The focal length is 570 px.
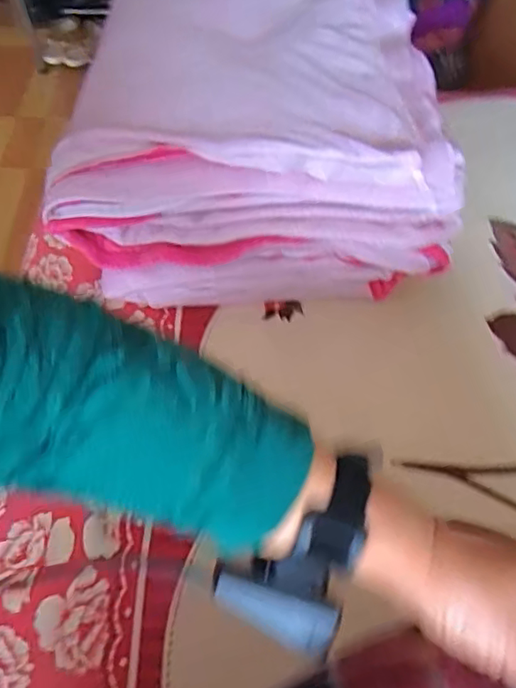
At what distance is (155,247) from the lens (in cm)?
64.3

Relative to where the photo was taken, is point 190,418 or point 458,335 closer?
point 190,418

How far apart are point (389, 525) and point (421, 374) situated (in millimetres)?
429

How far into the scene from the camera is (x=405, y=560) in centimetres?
30.5

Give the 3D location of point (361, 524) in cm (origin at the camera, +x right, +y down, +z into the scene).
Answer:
(5.2, 9.1, 30.0)

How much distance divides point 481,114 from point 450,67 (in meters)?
0.67

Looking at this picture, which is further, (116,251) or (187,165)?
(116,251)

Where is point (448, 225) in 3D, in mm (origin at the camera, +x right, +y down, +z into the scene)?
(209, -131, 629)

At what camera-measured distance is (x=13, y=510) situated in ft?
1.90

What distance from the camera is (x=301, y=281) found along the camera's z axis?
2.263ft

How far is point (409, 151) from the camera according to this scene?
55.6cm

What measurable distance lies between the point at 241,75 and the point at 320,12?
15.4 centimetres

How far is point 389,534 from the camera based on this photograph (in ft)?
1.00

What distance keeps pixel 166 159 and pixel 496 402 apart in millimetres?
468

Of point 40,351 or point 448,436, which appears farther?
point 448,436

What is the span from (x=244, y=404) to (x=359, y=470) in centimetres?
7.5

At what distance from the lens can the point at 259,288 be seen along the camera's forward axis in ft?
2.30

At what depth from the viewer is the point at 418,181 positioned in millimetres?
556

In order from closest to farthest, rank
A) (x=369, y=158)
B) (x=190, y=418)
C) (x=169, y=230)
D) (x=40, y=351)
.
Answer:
1. (x=40, y=351)
2. (x=190, y=418)
3. (x=369, y=158)
4. (x=169, y=230)

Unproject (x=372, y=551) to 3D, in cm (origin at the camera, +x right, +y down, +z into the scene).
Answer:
(5.8, 10.6, 30.4)

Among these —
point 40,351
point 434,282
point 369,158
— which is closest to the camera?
point 40,351

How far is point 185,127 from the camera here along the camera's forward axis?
575mm

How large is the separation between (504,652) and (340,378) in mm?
439
